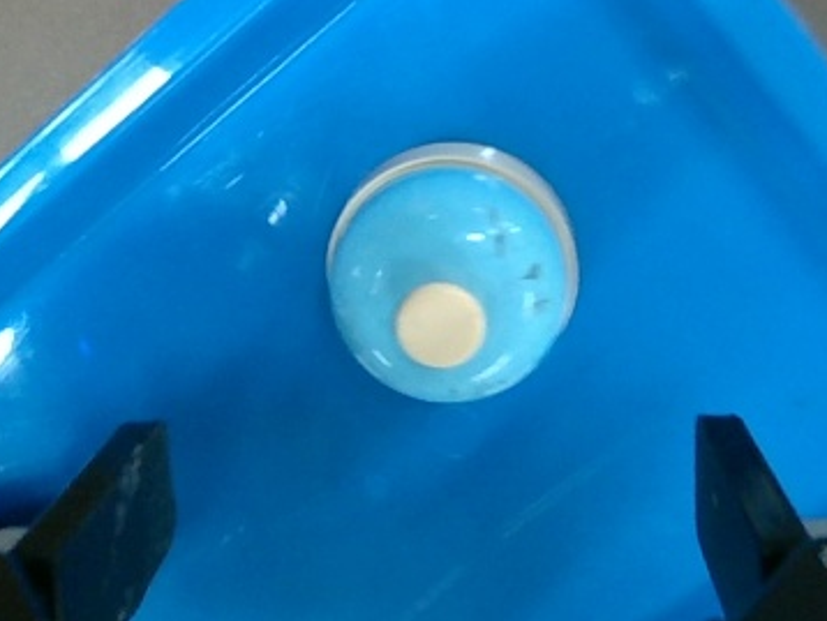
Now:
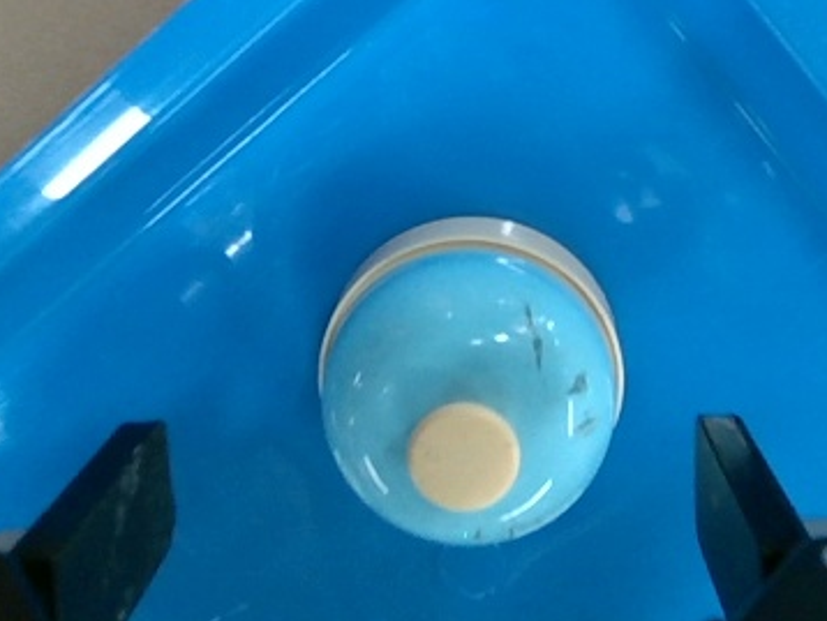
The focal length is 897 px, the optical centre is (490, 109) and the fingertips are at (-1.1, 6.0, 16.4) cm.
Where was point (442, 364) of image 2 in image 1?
[422, 253]
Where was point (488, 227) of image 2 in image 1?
[469, 150]
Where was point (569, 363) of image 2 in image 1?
[526, 255]
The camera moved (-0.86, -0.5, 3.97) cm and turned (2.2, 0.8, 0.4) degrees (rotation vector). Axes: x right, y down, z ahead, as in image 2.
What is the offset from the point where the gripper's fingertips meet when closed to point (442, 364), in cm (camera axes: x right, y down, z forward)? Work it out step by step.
Match in image 1: (422, 253)
Lens distortion: small
Without the rotation = (422, 253) rotated by (-2.2, -0.8, -0.4) degrees = (410, 289)
Parallax in y = 289 - 364 = -75 px
Pixels from centre = 289 - 109 = 180 px
Depth = (focal length * move down - pixels from centre * move ahead) / parallax = (897 * (-0.5) - 180 * 3.97) / (-75) = (-448.5 - 714.6) / (-75) = -1163.1 / (-75) = 15.5 cm
Right of the camera = (x - centre x) * depth / focal length = (442 - 490) * 15.5 / 897 = -0.8 cm
Down from the camera = (y - centre y) * depth / focal length = (364 - 109) * 15.5 / 897 = 4.4 cm
Offset = (right, down, depth) - fingertips = (-0.8, 4.4, 15.5) - (-1.1, 6.0, 16.4) = (0.3, -1.6, -0.9) cm
Between the fingers? maybe
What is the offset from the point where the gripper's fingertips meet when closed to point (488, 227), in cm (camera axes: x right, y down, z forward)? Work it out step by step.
Match in image 1: (469, 150)
Lens distortion: small
Without the rotation = (469, 150) rotated by (-2.2, -0.8, -0.4) degrees = (457, 185)
Parallax in y = 185 - 227 = -42 px
Pixels from centre = 185 - 109 = 76 px
Depth = (focal length * move down - pixels from centre * move ahead) / parallax = (897 * (-0.5) - 76 * 3.97) / (-42) = (-448.5 - 301.72) / (-42) = -750.22 / (-42) = 17.9 cm
Right of the camera = (x - centre x) * depth / focal length = (488 - 490) * 17.9 / 897 = 0.0 cm
Down from the camera = (y - centre y) * depth / focal length = (227 - 109) * 17.9 / 897 = 2.4 cm
Offset = (right, down, depth) - fingertips = (0.0, 2.4, 17.9) - (-1.1, 6.0, 16.4) = (1.1, -3.6, 1.5) cm
Between the fingers? no
